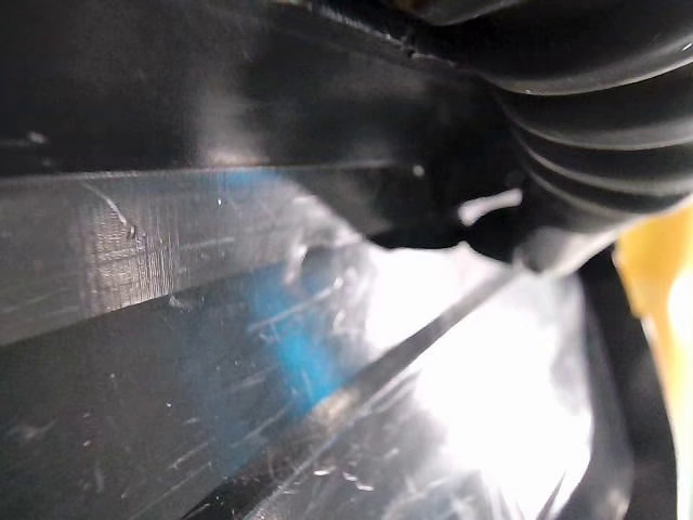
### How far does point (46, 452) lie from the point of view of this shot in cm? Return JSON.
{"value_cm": 4.9}

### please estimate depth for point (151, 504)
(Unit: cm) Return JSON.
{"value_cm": 6.3}

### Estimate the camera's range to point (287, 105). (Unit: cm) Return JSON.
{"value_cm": 6.7}

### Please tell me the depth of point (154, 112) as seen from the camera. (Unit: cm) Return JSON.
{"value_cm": 5.7}

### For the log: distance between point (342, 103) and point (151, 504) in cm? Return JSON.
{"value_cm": 9.0}

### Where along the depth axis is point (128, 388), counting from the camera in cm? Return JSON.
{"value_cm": 5.8}

